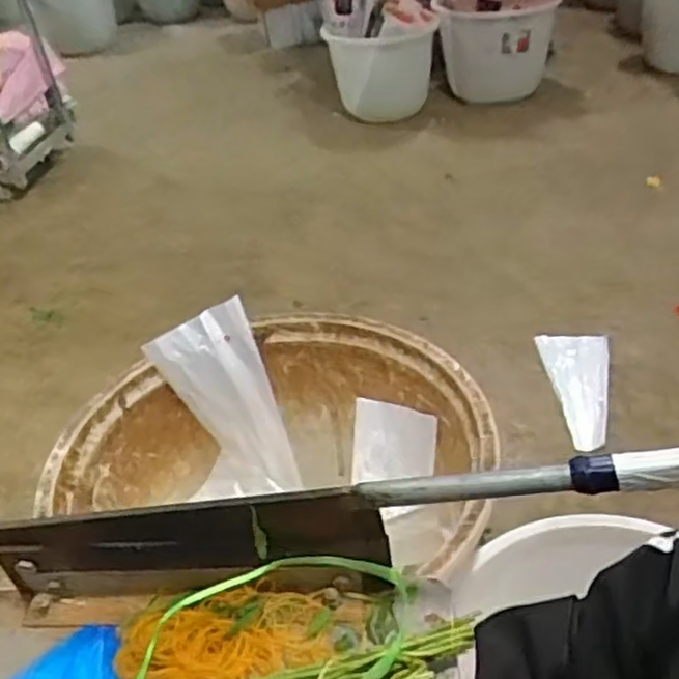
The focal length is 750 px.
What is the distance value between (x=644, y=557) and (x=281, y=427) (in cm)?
114.0

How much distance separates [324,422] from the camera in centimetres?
159.8

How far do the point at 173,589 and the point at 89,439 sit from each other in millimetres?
650

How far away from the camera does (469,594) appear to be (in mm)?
1229

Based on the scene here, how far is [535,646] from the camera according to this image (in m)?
0.501

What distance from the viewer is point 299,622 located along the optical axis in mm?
734

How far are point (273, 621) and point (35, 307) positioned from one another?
229.4 cm

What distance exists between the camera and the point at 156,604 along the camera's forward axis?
760 millimetres

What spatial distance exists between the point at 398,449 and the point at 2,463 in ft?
4.451

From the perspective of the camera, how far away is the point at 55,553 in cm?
75.0

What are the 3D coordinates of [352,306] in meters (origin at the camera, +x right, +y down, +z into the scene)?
(0.051, -0.123, 2.823)

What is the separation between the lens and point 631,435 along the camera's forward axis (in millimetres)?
1997

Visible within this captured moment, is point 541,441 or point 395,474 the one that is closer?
point 395,474

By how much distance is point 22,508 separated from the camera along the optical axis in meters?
2.156

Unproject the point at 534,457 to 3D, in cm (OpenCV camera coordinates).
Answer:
(51.0, 31.0, 194.7)

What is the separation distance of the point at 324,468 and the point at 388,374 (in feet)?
0.943

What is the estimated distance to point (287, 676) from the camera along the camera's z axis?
652 mm

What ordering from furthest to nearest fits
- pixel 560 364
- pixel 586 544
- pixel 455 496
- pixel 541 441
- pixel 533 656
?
pixel 560 364, pixel 541 441, pixel 586 544, pixel 455 496, pixel 533 656

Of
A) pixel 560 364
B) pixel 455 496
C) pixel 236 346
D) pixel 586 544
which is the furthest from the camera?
pixel 560 364

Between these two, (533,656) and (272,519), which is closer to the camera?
(533,656)

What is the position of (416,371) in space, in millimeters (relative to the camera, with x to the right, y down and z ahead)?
(147, 62, 1432)

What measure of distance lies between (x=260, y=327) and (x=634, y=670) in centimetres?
118.6

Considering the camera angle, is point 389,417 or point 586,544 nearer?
point 586,544
